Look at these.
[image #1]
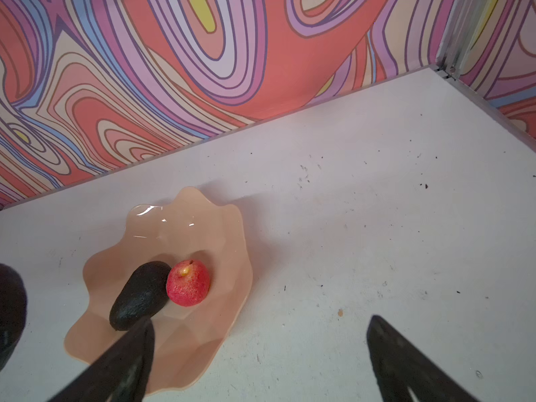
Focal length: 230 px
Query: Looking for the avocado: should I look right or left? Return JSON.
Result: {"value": "left"}
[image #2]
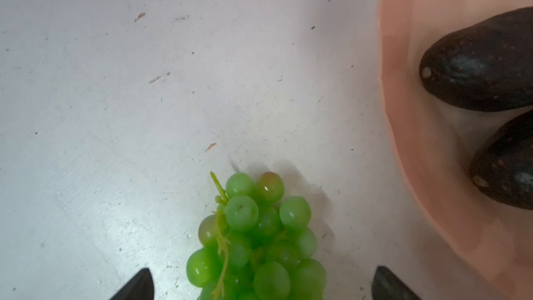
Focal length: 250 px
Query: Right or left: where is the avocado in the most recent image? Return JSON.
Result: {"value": "right"}
